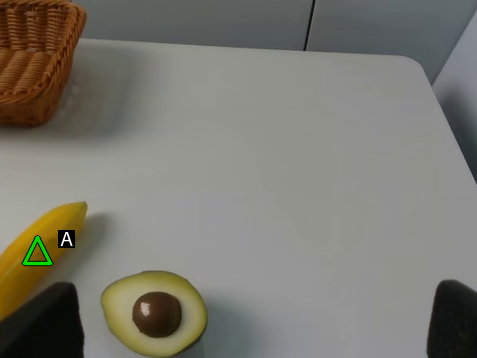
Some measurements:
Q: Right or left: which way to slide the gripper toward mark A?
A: Left.
